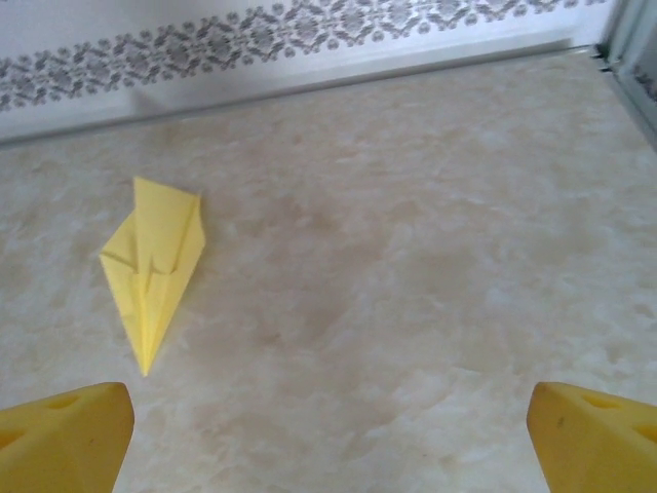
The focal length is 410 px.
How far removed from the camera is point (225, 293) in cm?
39.5

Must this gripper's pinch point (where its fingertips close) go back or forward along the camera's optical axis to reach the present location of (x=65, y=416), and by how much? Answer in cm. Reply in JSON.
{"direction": "back", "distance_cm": 2.0}

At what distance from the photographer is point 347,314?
35.9 centimetres

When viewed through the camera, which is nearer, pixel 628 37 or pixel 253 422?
pixel 253 422

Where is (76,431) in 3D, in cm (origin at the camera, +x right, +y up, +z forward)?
(-4.7, -3.4, 7.5)

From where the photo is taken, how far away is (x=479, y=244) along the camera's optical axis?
1.229 feet

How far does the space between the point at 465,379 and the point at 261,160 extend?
336 millimetres

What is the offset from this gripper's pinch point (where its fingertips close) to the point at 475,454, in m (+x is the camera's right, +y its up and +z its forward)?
(0.103, -0.107, 0.187)

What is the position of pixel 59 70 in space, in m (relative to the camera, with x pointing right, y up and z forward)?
(-0.375, 0.251, 0.556)

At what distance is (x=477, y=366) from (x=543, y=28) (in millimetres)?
462

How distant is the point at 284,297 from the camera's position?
379mm

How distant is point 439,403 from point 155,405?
9.28 inches

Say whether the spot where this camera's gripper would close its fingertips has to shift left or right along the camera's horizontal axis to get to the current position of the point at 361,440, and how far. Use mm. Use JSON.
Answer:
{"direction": "right", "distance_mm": 24}

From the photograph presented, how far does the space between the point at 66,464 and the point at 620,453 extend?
0.096 m

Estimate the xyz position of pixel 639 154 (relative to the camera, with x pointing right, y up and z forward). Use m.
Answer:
(0.311, 0.097, 0.400)

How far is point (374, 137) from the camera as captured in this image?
481 millimetres

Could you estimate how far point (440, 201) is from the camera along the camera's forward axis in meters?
0.410

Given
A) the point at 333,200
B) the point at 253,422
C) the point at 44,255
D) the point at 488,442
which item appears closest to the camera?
the point at 488,442

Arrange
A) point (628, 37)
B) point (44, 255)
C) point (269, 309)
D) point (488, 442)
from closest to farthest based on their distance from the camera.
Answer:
1. point (488, 442)
2. point (269, 309)
3. point (44, 255)
4. point (628, 37)

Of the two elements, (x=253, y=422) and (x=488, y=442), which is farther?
(x=253, y=422)

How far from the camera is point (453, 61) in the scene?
1.801ft

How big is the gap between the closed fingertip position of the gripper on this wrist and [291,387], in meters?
0.252

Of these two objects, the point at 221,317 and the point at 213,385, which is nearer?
the point at 213,385

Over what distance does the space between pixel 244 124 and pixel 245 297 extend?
0.264 metres

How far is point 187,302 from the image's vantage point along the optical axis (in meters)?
0.396

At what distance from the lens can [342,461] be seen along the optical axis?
294mm

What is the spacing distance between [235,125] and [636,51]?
0.520 meters
